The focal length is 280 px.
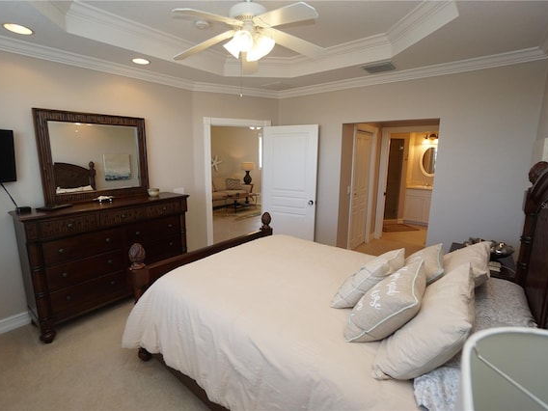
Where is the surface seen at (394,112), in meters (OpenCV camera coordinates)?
(1.50, -1.17, 3.56)

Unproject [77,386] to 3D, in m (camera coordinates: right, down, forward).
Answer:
(-1.37, 1.26, 1.93)

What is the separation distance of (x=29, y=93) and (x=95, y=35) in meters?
0.81

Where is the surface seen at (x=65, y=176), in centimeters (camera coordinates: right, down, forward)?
(-209, -29, 275)

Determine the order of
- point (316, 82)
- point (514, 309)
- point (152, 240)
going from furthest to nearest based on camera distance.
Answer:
point (316, 82) → point (152, 240) → point (514, 309)

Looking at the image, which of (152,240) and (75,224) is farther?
(152,240)

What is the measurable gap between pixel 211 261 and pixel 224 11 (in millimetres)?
2107

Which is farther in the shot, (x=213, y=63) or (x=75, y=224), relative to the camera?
(x=213, y=63)

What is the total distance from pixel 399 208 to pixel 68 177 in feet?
21.6

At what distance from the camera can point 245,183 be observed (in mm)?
9424

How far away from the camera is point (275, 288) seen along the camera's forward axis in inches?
70.5

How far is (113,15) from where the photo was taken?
94.7 inches

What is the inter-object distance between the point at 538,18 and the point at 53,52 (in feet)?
13.2

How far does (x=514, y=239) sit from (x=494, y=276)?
1258 mm

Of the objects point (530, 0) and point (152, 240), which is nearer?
point (530, 0)

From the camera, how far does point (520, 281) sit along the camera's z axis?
182cm

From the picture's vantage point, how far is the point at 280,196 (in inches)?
175

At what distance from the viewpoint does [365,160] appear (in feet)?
16.0

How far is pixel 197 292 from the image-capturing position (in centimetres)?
169

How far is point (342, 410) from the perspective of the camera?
109cm

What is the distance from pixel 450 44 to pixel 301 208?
8.37ft

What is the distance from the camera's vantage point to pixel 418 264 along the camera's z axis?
4.76ft

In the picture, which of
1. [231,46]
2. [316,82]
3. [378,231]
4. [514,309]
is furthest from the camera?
[378,231]
